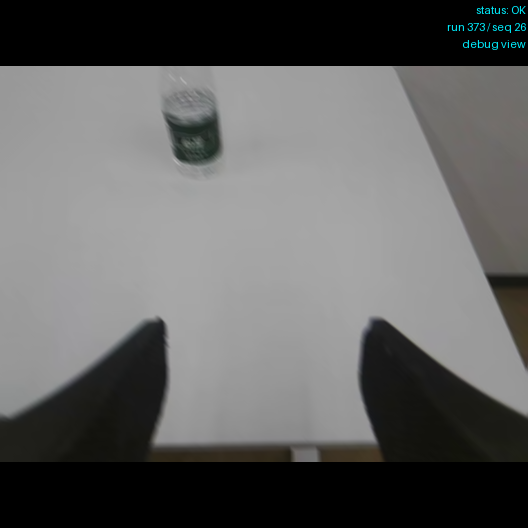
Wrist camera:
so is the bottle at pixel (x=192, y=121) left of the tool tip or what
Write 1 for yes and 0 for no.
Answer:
1
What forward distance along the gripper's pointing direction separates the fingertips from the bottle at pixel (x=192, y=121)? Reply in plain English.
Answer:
34 cm.
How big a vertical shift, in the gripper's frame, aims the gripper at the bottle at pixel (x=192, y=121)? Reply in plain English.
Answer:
It's 2 cm up.
